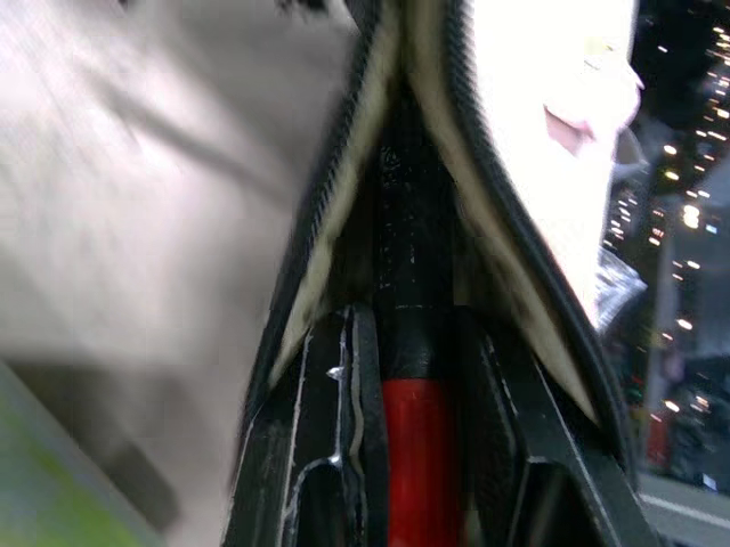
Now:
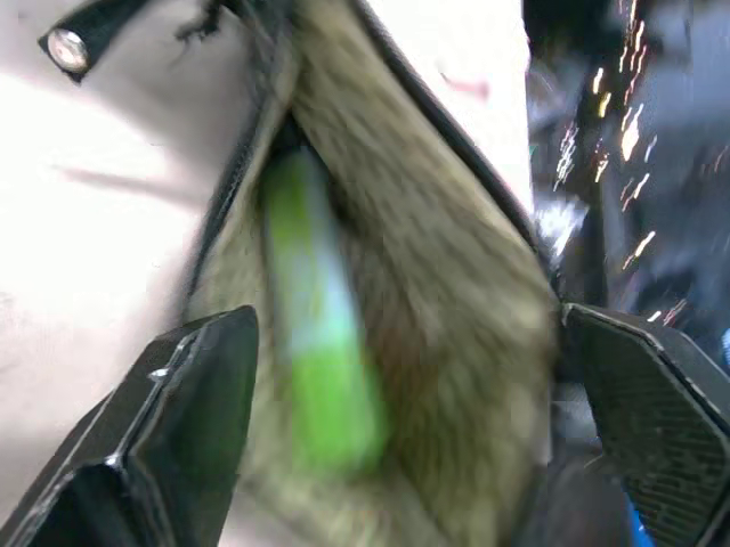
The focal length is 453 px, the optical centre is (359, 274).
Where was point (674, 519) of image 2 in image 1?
on the gripper
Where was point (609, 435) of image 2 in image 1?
on the gripper
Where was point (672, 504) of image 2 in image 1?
on the gripper
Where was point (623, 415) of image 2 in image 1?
on the gripper
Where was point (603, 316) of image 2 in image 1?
on the gripper
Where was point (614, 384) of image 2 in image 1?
on the gripper
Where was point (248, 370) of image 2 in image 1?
on the gripper
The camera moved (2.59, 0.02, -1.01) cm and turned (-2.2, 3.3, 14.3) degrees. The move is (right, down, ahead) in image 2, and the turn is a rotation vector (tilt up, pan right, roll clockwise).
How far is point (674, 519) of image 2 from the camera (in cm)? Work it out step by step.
Same point in image 1: it moves with the camera, so can't triangulate
Depth ≈ 6.7 cm
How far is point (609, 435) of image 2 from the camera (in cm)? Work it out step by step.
Same point in image 1: it moves with the camera, so can't triangulate
Depth ≈ 8.3 cm
